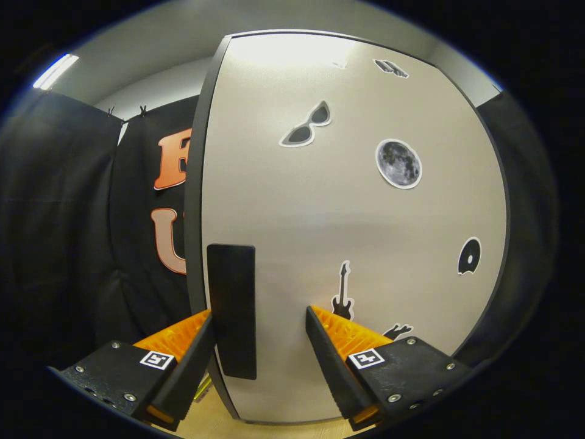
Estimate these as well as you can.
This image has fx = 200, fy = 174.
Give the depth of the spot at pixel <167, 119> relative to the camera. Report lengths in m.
0.710
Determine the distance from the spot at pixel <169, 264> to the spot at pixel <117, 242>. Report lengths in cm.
31.7
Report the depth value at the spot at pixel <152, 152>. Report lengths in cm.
70.0
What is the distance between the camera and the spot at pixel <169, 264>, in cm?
68.1
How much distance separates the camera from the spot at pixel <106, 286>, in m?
0.563
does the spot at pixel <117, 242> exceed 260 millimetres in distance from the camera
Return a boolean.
true
